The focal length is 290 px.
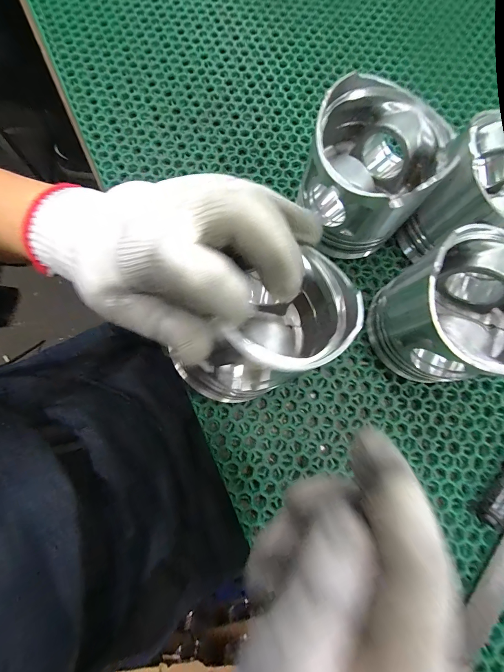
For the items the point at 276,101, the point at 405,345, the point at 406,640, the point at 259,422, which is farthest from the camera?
the point at 276,101

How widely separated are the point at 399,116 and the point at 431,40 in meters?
0.341

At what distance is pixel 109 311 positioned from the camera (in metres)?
0.147

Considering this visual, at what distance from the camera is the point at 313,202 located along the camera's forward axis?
0.712 feet

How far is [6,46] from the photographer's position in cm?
56.8

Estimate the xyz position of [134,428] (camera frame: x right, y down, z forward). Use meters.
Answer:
(-0.136, 0.107, 0.334)

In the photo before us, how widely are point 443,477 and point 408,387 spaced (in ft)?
0.238

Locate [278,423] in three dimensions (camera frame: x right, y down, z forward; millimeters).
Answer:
(21, 71, 235)

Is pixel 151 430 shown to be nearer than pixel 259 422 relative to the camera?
No

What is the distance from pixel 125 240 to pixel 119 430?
0.831 feet

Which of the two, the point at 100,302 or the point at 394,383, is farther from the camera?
the point at 394,383

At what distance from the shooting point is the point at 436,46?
39.8cm

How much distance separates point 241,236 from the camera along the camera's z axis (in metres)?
0.120

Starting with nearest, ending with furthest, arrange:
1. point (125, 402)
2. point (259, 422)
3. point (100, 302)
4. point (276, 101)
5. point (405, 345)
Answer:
point (100, 302) → point (405, 345) → point (259, 422) → point (276, 101) → point (125, 402)

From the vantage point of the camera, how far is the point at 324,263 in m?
0.183

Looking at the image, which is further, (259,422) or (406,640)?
(259,422)

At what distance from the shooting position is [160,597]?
9.84 inches

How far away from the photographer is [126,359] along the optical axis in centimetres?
38.8

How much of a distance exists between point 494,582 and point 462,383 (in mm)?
141

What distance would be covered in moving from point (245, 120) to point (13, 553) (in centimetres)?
38.2

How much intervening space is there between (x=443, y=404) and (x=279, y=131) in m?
0.298

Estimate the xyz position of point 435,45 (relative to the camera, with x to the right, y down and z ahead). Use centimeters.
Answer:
(25.2, -39.9, 39.8)

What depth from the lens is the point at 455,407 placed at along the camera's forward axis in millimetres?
239
